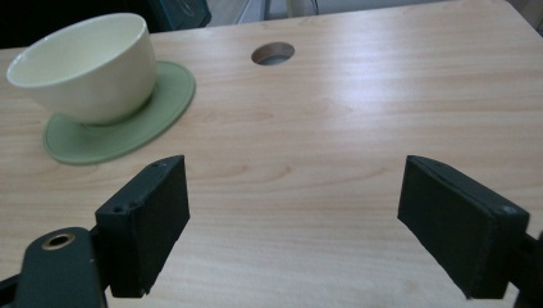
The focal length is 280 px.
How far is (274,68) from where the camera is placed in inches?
11.47

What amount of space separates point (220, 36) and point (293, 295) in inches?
12.79

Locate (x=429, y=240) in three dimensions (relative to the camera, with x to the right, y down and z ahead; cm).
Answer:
(4.8, 2.6, 8.4)

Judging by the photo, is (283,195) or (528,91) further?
(528,91)

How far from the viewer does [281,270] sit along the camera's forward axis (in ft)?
0.514

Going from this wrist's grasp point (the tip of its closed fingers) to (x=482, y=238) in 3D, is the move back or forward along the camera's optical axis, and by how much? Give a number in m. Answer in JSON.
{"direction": "back", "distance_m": 0.048}

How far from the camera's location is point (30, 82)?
0.246 metres

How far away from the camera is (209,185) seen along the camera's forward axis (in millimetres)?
205

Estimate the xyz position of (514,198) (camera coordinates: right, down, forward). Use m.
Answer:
(0.140, 0.026, 0.159)

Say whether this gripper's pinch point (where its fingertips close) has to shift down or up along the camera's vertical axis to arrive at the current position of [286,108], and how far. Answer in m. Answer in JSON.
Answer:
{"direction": "up", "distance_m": 0.046}

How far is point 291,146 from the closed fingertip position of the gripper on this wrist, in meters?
0.104

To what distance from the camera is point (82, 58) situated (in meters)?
0.292

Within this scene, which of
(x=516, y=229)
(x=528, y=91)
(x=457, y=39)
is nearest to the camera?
(x=516, y=229)

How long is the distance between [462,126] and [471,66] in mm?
77

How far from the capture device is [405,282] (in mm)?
142

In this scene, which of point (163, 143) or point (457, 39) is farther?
point (457, 39)

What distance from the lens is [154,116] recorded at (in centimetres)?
26.6

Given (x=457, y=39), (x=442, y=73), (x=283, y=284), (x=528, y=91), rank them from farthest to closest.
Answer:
(x=457, y=39)
(x=442, y=73)
(x=528, y=91)
(x=283, y=284)

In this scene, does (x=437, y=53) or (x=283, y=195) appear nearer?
(x=283, y=195)

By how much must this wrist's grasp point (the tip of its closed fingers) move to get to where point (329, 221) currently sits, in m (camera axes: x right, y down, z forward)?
(0.027, 0.035, 0.058)

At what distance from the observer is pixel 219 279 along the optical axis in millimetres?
160

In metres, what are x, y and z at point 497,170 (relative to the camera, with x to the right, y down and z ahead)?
(0.142, 0.010, 0.173)

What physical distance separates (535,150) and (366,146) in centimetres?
10.3

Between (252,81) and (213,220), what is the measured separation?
153 millimetres

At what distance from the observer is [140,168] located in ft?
0.752

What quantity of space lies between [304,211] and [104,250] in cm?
12.9

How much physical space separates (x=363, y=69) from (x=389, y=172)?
12.0 cm
